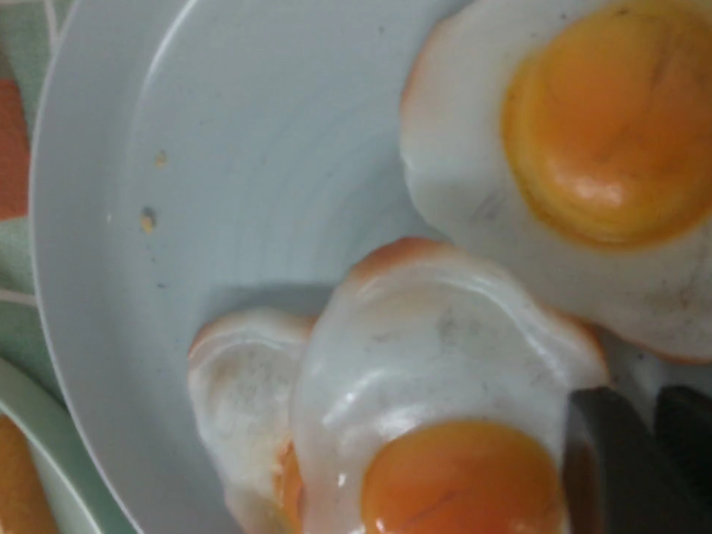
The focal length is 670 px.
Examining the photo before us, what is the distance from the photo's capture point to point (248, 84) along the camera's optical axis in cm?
15.2

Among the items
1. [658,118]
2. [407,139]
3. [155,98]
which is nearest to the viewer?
[658,118]

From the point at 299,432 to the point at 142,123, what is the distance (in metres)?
0.084

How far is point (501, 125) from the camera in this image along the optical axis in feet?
0.411

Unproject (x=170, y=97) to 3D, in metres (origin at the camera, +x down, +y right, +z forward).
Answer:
(-0.040, -0.044, 0.160)

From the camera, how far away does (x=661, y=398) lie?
0.346 ft

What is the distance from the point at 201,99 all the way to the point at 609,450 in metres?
0.116

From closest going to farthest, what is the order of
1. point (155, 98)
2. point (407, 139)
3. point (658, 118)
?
point (658, 118) < point (407, 139) < point (155, 98)

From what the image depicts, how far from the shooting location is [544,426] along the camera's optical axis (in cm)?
11.9

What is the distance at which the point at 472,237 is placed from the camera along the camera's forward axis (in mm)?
128

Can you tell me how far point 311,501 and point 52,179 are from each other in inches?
3.80

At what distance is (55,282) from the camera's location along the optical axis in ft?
0.558

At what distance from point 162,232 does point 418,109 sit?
0.248ft

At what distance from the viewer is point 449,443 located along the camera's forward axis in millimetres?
121

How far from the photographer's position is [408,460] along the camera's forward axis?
0.402 feet

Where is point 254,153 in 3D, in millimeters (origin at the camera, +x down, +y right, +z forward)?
(-26, -23, 156)

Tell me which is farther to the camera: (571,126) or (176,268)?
(176,268)

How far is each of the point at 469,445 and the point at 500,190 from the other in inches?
1.88

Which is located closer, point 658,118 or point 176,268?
point 658,118

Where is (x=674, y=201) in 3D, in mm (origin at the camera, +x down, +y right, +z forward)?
(-11, 54, 114)

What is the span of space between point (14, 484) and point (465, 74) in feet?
0.587

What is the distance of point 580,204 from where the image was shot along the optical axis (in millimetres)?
121

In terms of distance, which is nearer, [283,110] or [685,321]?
[685,321]
